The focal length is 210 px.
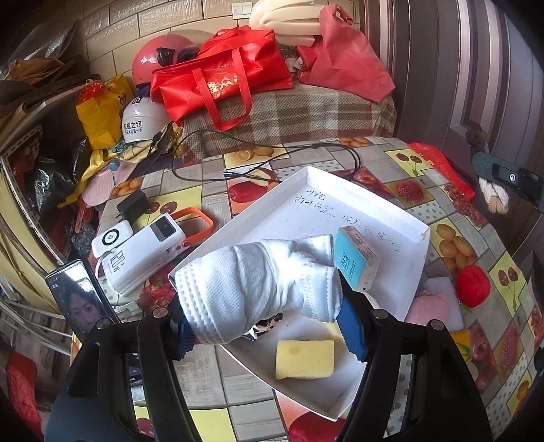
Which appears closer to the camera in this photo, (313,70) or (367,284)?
(367,284)

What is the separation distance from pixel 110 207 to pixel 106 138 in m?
0.358

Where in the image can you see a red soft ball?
[473, 285]

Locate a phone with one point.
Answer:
(82, 299)

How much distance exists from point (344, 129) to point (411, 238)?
0.460 meters

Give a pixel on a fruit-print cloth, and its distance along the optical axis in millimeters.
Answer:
[401, 159], 466 millimeters

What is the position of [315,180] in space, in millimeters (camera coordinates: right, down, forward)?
(86, -79, 380)

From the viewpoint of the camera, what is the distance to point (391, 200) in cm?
36.3

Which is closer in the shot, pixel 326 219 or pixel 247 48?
pixel 326 219

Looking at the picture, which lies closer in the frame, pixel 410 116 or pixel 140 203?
pixel 140 203

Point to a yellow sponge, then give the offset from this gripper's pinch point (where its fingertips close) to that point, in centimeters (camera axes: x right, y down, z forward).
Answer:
(304, 359), offset (3.5, 10.1, 4.2)

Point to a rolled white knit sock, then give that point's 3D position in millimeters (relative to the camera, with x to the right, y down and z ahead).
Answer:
(251,289), at (-8, 28, 85)

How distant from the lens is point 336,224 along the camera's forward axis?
32.7 centimetres

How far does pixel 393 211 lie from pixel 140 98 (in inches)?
31.49

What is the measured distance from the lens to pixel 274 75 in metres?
0.501

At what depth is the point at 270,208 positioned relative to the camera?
0.344 meters

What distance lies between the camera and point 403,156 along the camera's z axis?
18.72 inches

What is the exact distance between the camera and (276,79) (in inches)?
20.55

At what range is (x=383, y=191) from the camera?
385 millimetres

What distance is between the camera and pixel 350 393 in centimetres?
15.0

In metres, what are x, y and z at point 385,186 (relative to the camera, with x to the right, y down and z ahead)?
(0.248, -0.078, 0.397)

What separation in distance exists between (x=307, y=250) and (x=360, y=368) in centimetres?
19.0

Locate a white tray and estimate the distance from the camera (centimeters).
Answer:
(360, 193), 33.0 centimeters
